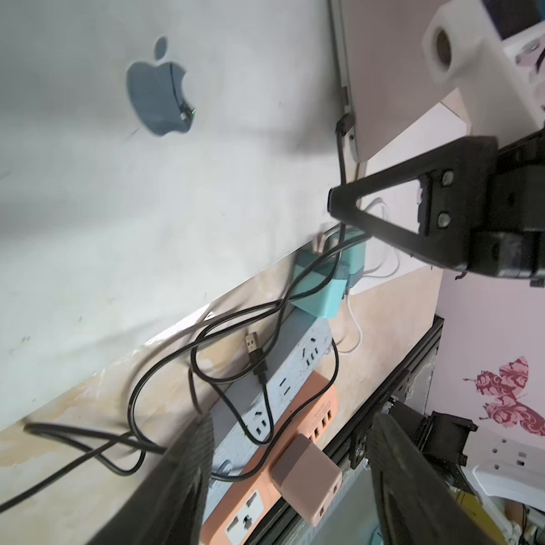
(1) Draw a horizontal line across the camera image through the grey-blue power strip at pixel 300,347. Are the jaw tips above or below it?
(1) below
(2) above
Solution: 1
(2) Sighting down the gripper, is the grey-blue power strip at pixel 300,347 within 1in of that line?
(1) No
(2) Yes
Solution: 1
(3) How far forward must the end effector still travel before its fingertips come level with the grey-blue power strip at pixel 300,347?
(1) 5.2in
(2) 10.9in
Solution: 1
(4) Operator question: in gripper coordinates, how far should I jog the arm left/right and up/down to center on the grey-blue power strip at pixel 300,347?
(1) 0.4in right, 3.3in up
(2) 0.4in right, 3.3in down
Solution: 2
